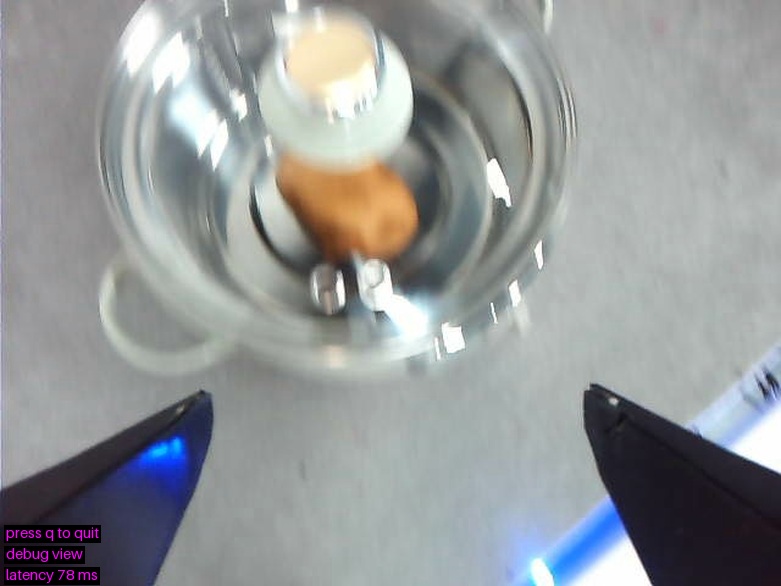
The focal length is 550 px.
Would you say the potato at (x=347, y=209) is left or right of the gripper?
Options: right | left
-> left
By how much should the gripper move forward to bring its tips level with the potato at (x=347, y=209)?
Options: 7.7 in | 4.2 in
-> 7.7 in
